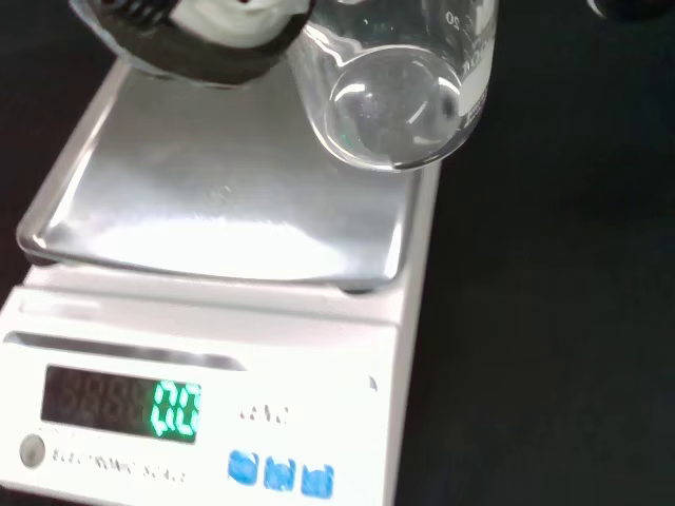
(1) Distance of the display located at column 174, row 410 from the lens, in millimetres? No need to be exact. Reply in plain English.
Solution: About 280 millimeters from the camera.
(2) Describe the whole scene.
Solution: A white electronic scale with a shiny metal weighing plate sits on a dark surface, its green digits glowing and three blue buttons beside them. A clear glass beaker is at the top, over the plate's far edge. Part of a dark, rounded object with something white on it shows at the top left.
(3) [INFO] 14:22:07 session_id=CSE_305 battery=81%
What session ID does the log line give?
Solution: CSE_305
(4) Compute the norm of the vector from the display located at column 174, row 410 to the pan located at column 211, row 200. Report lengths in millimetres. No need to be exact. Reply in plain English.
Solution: 98 millimeters or so.
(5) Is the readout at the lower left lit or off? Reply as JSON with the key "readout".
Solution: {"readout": "lit"}
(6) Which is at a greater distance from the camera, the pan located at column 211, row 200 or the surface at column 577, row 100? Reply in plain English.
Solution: My answer is the surface at column 577, row 100.
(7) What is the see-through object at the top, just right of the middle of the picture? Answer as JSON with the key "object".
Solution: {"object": "glass beaker"}
